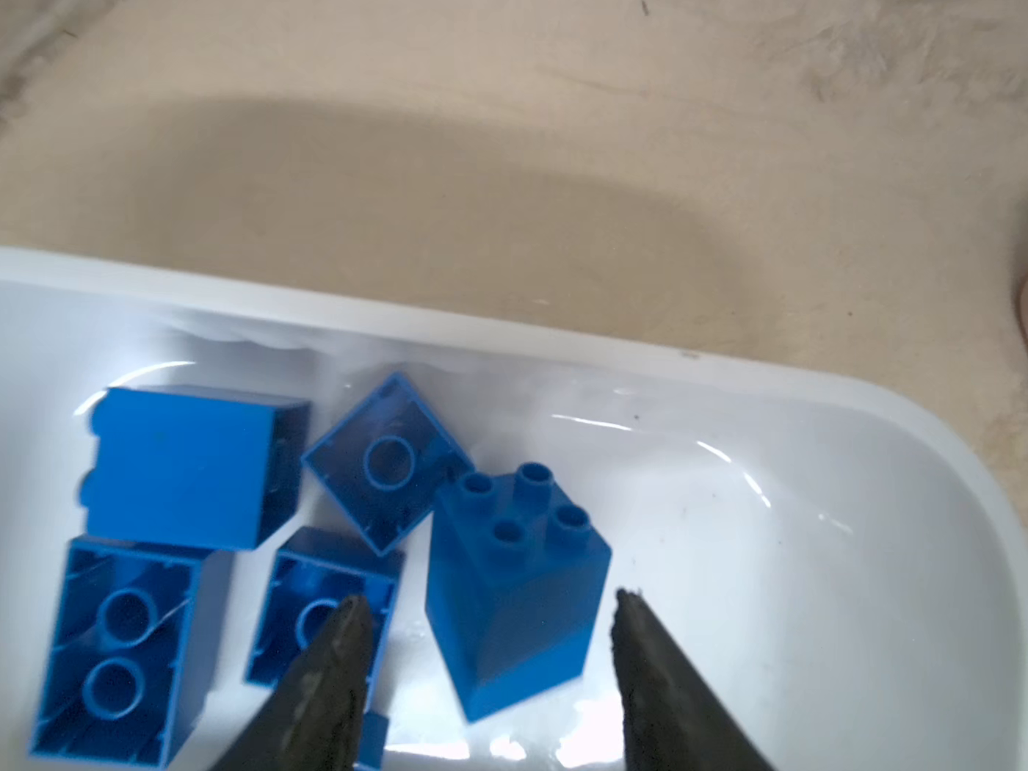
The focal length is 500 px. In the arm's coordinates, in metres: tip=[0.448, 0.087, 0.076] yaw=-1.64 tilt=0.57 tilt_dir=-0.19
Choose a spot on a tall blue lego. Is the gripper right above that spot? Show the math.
Tall blue lego: at (517, 587)
Spot straight below the gripper: (494, 626)
Gap right in the image ≈ 0.003 m
Gap up in the image ≈ 0.008 m
Image right, in the arm's axes = (cos(yaw), sin(yaw)) = (cos(-1.64), sin(-1.64)) = (-0.069, -0.998)
Image up, in the arm's axes = (-sin(yaw), cos(yaw)) = (0.998, -0.069)
Move = gap right * image right + gap up * image up = 0.003 * (-0.069, -0.998) + 0.008 * (0.998, -0.069) = (0.008, -0.004) m
Goal = tip + move = (0.448, 0.087) + (0.008, -0.004) = (0.456, 0.083) m
Length of the move = sqrt(0.008^2 + (-0.004)^2) = 0.009 m
Lined up (within 0.02 m)? 0.009 < 0.02, so yes
